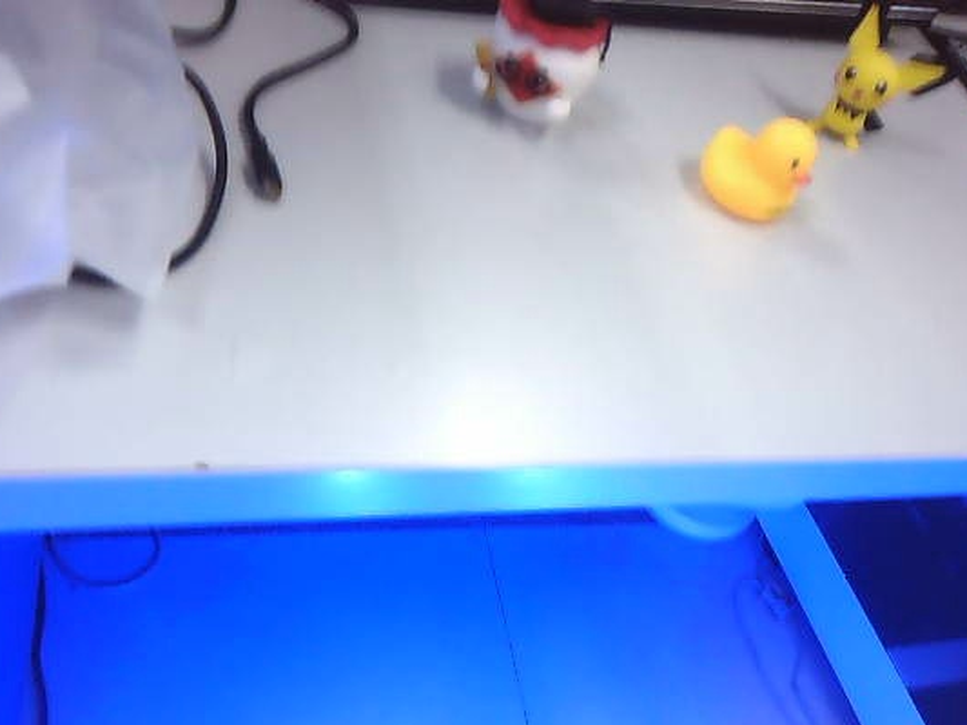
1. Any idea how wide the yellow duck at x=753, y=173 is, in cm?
Close to 4.9 cm.
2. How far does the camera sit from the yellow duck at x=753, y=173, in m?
0.378 m.
